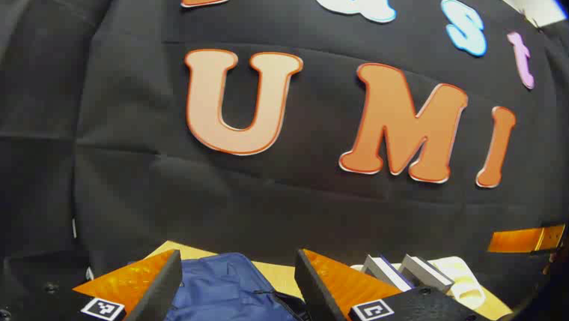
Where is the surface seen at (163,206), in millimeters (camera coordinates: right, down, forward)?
(-381, 177, 689)

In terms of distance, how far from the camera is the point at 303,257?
141mm

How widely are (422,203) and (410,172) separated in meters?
0.150

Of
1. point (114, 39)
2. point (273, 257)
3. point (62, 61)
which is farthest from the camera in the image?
point (273, 257)

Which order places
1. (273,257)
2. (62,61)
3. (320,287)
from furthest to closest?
(273,257), (62,61), (320,287)

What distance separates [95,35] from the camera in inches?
17.47

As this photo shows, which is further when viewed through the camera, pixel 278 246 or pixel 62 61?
pixel 278 246

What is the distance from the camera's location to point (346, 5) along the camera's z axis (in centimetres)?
55.1

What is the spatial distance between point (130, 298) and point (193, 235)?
0.717m

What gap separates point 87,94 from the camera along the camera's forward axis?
18.61 inches

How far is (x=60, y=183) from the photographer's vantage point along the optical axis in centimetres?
43.3

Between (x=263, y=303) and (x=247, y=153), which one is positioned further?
(x=247, y=153)

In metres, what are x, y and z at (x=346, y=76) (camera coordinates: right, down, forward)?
(0.172, -0.243, 0.587)

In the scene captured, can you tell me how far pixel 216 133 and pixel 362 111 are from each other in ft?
1.329

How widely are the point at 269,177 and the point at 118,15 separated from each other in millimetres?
731

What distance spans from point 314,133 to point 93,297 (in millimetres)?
603

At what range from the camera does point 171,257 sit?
12.4 centimetres

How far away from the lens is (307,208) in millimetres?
677

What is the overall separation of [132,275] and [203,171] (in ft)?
1.927

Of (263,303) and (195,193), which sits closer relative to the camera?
(263,303)

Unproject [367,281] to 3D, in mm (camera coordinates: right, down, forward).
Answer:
(46, 70, 104)

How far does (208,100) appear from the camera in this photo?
0.619m

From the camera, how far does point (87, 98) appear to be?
475 mm
